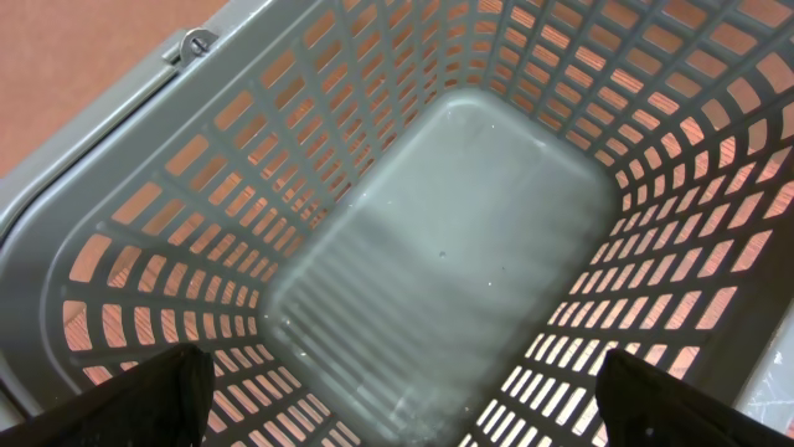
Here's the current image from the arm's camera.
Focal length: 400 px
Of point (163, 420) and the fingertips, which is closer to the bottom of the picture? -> Point (163, 420).
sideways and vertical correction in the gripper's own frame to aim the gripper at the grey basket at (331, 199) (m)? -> Left by 0.059m, down by 0.063m.
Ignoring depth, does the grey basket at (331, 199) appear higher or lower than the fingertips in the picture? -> Higher.
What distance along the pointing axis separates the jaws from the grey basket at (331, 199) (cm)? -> 25.4cm.
